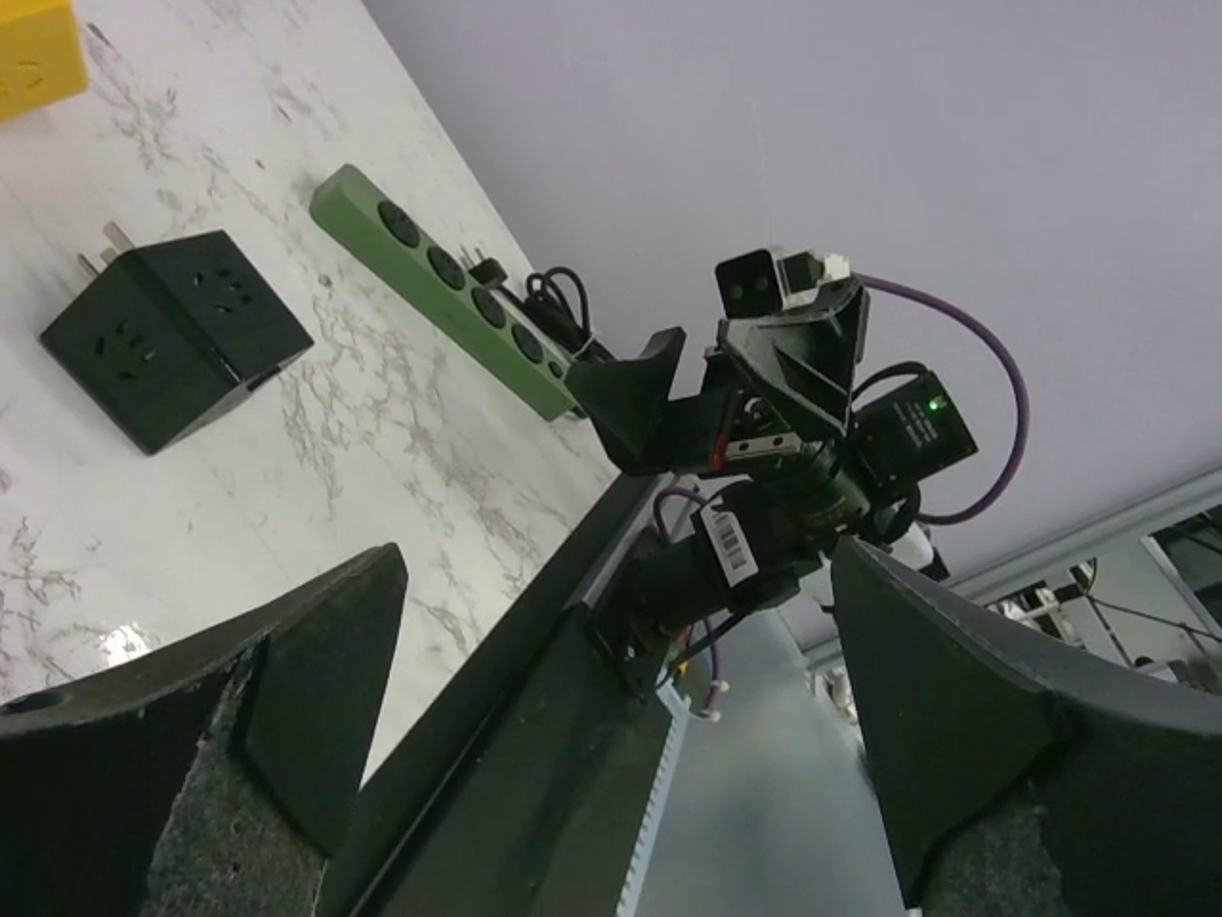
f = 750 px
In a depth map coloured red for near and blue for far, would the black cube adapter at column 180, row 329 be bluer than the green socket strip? no
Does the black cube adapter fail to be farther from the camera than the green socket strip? yes
